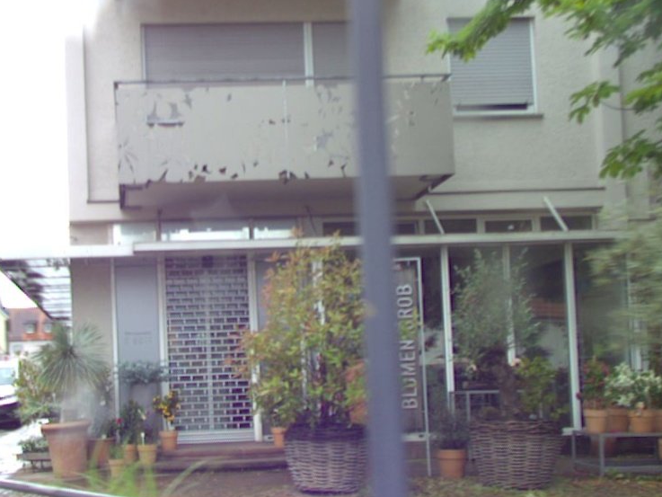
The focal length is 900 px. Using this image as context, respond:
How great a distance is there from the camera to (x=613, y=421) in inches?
369

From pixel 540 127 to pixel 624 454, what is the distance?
479cm

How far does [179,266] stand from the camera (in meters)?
11.6

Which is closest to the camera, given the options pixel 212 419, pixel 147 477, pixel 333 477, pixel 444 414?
pixel 333 477

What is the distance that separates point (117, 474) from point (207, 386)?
1986 millimetres

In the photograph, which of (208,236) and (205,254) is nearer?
(208,236)

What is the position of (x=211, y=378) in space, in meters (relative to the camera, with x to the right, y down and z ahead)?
(-1.54, 1.63, 11.47)

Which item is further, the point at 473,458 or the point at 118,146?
the point at 118,146

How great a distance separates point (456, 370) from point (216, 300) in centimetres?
311

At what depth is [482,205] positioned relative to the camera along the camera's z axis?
12.7m

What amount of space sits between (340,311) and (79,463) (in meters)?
4.32

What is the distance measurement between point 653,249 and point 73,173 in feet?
26.0

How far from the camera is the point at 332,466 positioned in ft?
26.6

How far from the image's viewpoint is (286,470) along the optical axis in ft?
28.5

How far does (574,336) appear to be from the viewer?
38.6 ft

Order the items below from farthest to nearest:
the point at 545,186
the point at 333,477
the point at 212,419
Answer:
the point at 545,186 → the point at 212,419 → the point at 333,477

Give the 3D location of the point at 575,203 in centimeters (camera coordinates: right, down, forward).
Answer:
(319, -54, 1293)

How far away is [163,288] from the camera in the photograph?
11.5m

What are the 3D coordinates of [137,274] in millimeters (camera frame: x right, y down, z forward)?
(-2506, 310, 11471)

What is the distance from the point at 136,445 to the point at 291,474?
1.94 metres

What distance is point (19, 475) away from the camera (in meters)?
9.79

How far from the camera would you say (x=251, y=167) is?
34.2ft

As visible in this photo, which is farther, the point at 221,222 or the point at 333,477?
the point at 221,222
